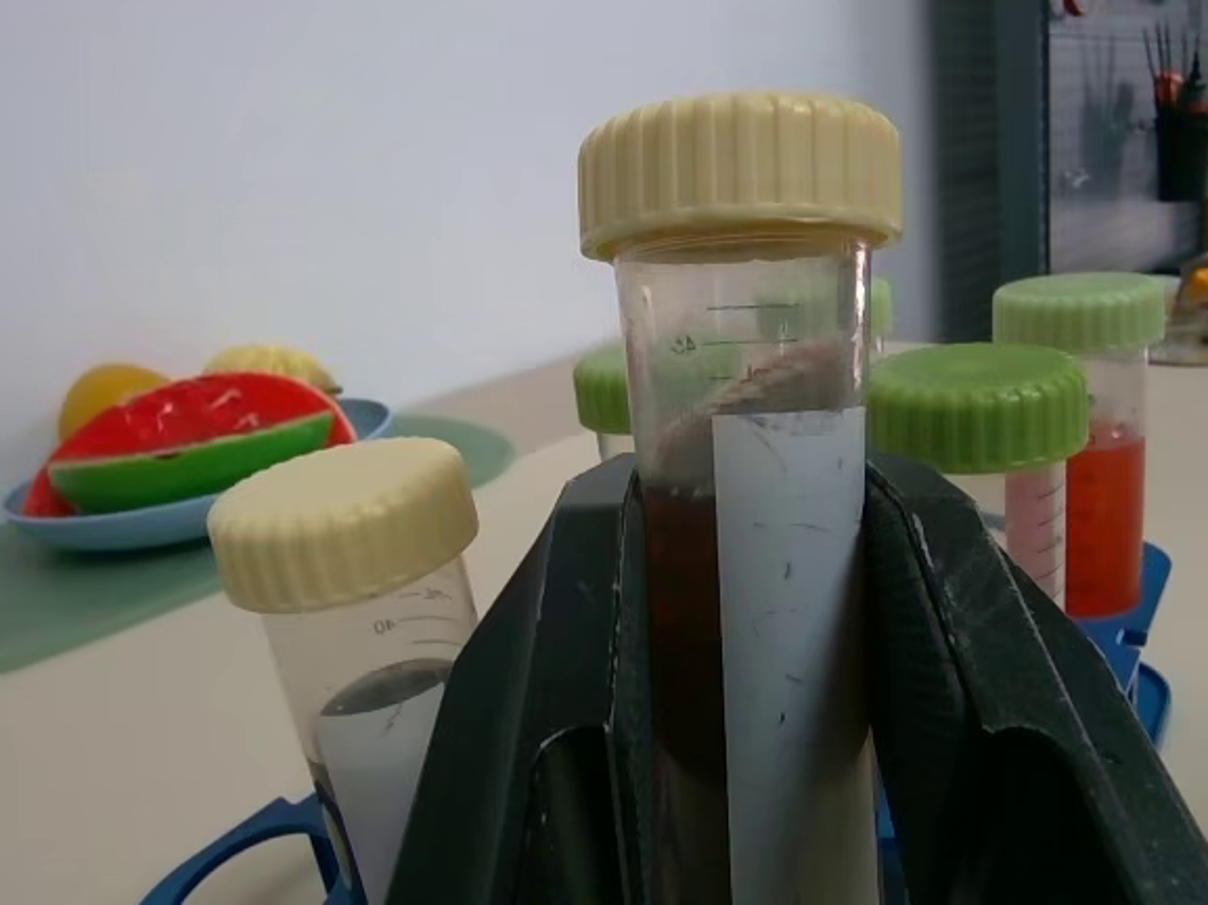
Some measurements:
Query: Longest side of the cream cap — how long? Answer in centimeters. Leave out the unit.
Result: 3.1
Query: What gripper opening do I need for the cream cap? Answer in centimeters. Leave out the unit.
Result: 1.3
Query: How far back from the lens is the cream cap? Answer in centimeters. Leave out the unit.
Result: 7.2
